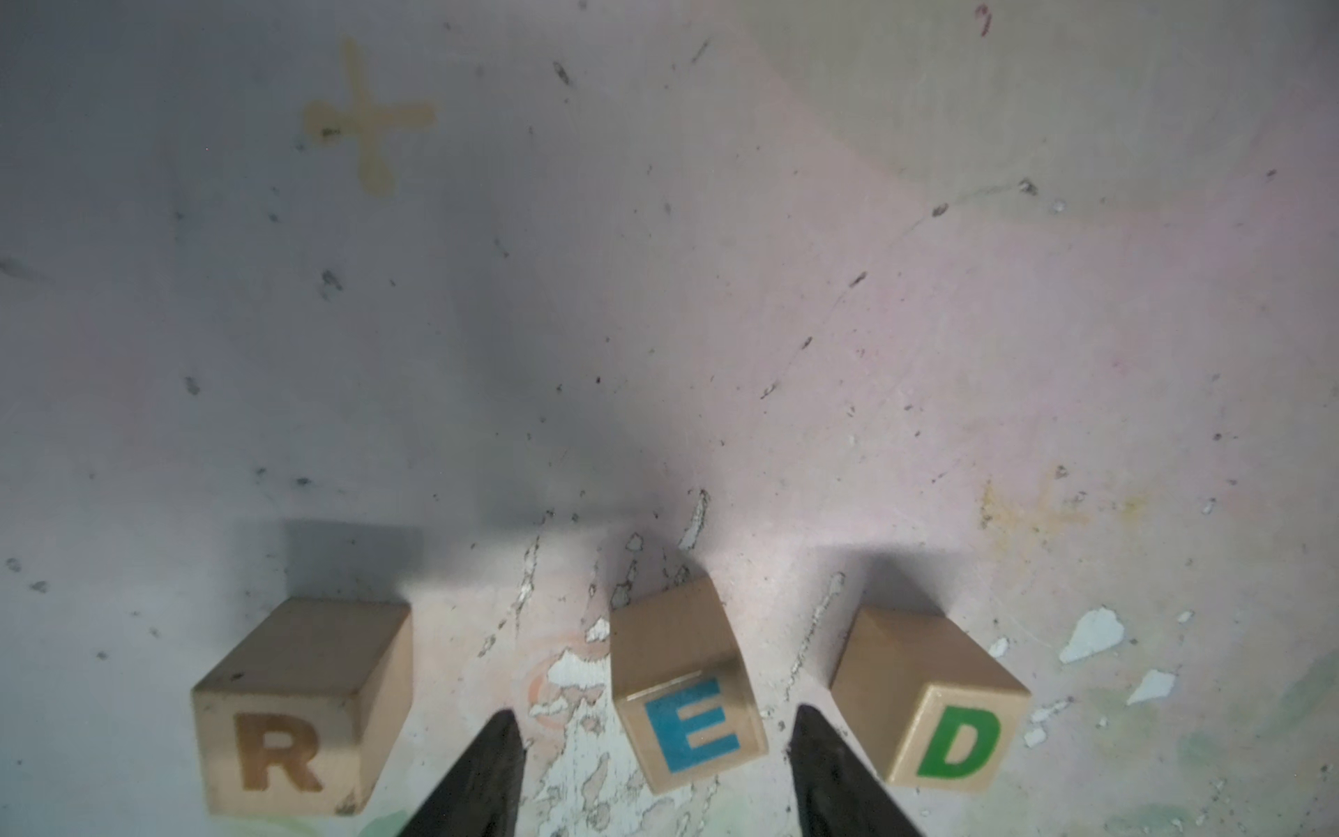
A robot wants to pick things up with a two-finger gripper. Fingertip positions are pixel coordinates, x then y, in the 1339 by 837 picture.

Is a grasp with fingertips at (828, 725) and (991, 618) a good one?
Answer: Yes

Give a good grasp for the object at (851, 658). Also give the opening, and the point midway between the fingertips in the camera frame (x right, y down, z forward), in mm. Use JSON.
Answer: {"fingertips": [[845, 788], [976, 542]], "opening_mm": 80, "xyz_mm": [70, 59, 131]}

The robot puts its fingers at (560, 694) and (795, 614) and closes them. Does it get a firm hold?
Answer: Yes

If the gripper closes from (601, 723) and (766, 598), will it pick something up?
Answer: Yes

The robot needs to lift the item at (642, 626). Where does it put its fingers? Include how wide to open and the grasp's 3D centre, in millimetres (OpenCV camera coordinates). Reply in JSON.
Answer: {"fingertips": [[584, 693], [776, 624]], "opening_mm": 52, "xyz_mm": [7, 51, 121]}

